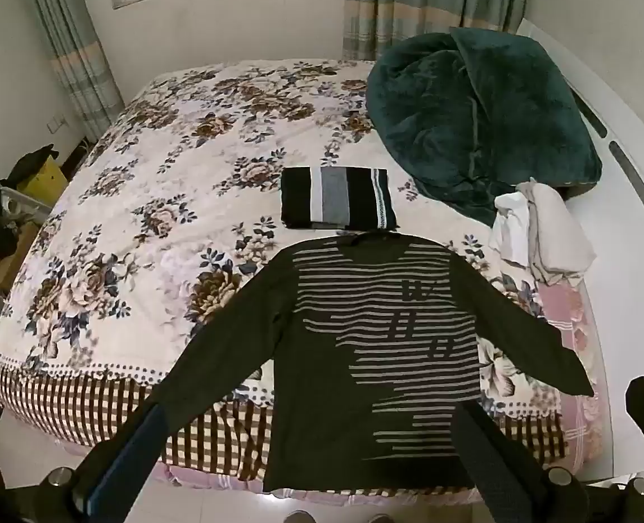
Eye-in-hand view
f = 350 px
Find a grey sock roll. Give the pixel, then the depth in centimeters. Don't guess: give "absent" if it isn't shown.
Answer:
absent
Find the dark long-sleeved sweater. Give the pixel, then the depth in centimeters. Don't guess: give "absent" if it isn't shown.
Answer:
<361, 347>, 80 centimeters
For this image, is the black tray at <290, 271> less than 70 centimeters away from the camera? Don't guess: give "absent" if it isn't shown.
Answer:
absent
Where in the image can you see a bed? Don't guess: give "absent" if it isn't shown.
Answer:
<170, 212>
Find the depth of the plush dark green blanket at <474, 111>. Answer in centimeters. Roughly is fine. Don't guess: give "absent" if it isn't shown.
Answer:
Approx. 108 centimeters.
